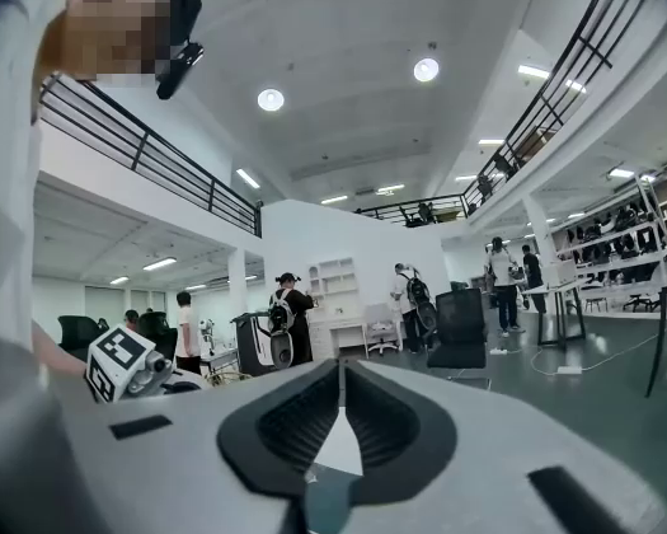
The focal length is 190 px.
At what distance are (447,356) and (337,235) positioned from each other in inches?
132.22

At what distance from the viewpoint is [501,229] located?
5.376 metres

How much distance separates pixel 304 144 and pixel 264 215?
3004mm

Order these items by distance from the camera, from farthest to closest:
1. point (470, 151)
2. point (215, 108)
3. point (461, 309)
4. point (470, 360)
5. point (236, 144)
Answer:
1. point (470, 151)
2. point (236, 144)
3. point (215, 108)
4. point (461, 309)
5. point (470, 360)

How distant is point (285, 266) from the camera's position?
454.8 cm

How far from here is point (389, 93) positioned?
4176 mm

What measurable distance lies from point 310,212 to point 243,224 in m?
1.920

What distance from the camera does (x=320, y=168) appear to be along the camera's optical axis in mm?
7154

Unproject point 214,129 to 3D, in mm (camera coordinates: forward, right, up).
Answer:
(3828, -3055, 3491)

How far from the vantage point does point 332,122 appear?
16.788ft

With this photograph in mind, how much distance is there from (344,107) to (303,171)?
304.7cm

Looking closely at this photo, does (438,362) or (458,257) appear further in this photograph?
(458,257)

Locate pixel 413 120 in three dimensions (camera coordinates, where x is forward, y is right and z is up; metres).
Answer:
(5.075, 2.572, 4.808)

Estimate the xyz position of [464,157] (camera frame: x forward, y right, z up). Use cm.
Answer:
(583.4, 494.6, 421.2)

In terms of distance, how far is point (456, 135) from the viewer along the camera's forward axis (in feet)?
15.457

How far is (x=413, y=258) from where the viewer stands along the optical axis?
393.0cm

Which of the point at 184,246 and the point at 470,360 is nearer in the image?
the point at 470,360

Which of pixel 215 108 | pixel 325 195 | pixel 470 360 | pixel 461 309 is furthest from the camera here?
pixel 325 195

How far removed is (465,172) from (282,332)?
30.030 ft

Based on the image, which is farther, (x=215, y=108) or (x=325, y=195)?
(x=325, y=195)

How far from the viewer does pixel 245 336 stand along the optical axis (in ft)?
9.906

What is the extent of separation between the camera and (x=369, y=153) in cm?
657.4

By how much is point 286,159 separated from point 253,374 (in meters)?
6.688
